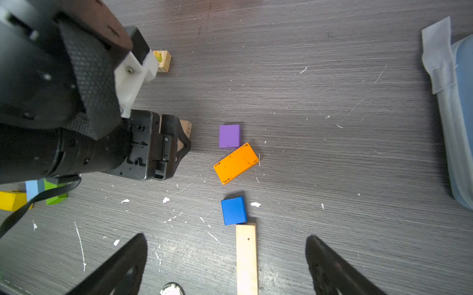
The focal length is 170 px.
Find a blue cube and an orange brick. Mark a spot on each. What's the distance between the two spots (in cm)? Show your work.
Blue cube: pixel (234, 210), depth ≈ 21.5 cm
Orange brick: pixel (242, 159), depth ≈ 22.5 cm
Offset across the image ≈ 6.3 cm
Depth offset = 22.5 − 21.5 = 1.0 cm
Distance = √(offset across the image² + depth offset²) = √(6.3² + 1.0²) = 6.4 cm
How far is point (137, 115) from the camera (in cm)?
16.2
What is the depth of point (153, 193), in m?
0.26
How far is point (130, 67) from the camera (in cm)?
17.3
